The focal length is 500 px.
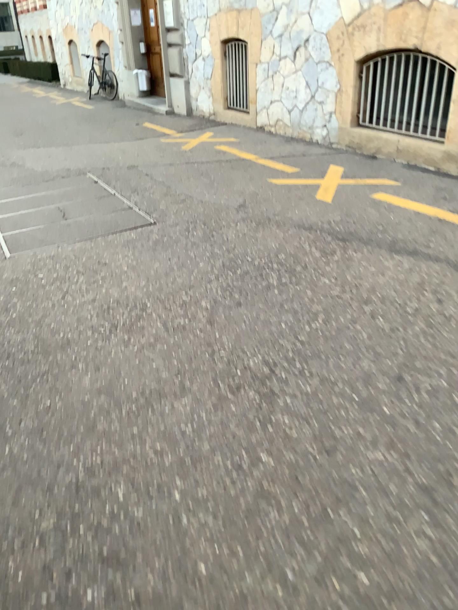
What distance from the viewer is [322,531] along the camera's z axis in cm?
149

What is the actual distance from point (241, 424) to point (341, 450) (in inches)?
15.2

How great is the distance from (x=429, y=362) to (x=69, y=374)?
160 centimetres

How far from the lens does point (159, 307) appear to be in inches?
110

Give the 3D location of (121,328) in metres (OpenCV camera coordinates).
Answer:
(-0.56, 0.16, 2.63)

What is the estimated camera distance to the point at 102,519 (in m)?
1.60

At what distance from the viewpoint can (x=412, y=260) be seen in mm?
3074

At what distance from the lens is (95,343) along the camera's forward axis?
253 centimetres

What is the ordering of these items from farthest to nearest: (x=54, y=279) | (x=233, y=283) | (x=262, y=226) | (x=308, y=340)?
(x=262, y=226)
(x=54, y=279)
(x=233, y=283)
(x=308, y=340)

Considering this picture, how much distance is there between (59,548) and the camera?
1522 millimetres

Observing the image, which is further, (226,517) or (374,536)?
(226,517)

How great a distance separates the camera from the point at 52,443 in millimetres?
1928

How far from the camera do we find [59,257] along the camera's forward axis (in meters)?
3.63

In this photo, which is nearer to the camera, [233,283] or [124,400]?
[124,400]

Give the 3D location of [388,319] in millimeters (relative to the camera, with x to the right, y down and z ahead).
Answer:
(792, 103, 2486)

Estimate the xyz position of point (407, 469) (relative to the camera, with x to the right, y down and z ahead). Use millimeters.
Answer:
(598, 569, 1677)

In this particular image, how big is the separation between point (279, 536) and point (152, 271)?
205 centimetres

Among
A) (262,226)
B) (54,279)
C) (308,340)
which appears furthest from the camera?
(262,226)

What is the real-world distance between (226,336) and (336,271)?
898 mm

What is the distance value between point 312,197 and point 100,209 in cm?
189

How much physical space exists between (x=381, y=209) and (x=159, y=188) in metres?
2.18

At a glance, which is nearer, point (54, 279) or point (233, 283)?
point (233, 283)

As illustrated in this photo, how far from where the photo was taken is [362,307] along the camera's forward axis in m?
2.61
